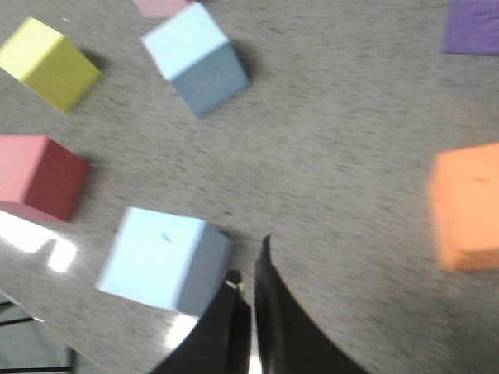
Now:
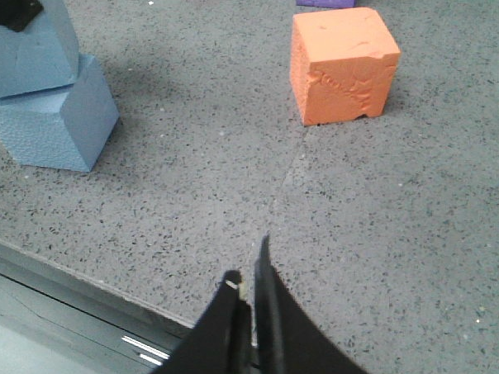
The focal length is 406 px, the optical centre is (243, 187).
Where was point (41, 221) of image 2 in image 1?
out of view
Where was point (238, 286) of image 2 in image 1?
on the gripper
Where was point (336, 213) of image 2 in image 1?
out of view
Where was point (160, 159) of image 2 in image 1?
hidden
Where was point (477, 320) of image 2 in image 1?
out of view
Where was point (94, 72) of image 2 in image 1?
[205, 237]
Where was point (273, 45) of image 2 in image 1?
[405, 132]
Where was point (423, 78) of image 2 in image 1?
out of view
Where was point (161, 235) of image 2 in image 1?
out of view
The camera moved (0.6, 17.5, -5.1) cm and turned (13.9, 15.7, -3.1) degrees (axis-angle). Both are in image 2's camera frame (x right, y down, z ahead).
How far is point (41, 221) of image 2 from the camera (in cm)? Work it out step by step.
Match in image 1: out of view, so can't triangulate
Estimated depth ~ 27.9 cm
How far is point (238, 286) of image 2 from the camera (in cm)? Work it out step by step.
Match in image 1: it moves with the camera, so can't triangulate
Estimated depth ~ 9.9 cm
